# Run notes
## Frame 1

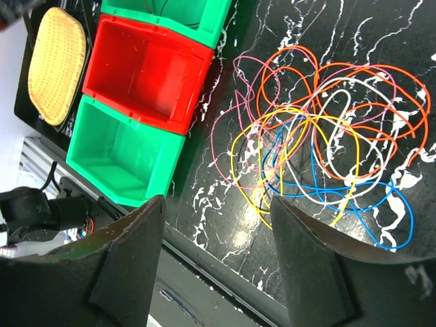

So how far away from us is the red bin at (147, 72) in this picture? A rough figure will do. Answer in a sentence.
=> It's about 18 in away.
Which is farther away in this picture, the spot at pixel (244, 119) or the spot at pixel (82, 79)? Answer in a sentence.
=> The spot at pixel (82, 79) is deeper.
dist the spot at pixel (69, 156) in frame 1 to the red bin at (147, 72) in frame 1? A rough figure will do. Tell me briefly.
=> roughly 7 in
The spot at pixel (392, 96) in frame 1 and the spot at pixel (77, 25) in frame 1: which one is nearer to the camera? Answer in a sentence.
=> That's the spot at pixel (392, 96) in frame 1.
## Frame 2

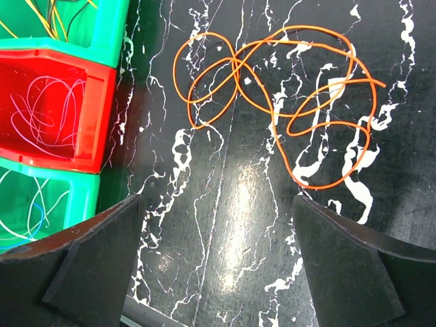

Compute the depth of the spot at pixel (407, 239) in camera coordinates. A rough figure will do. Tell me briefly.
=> 8 in or so.
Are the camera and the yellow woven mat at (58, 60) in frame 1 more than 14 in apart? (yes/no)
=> Yes
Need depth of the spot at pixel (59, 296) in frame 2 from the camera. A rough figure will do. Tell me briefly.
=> 3 in, roughly.
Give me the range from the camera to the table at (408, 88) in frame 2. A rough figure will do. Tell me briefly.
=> About 8 in.
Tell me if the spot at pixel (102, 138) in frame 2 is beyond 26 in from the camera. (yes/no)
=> No
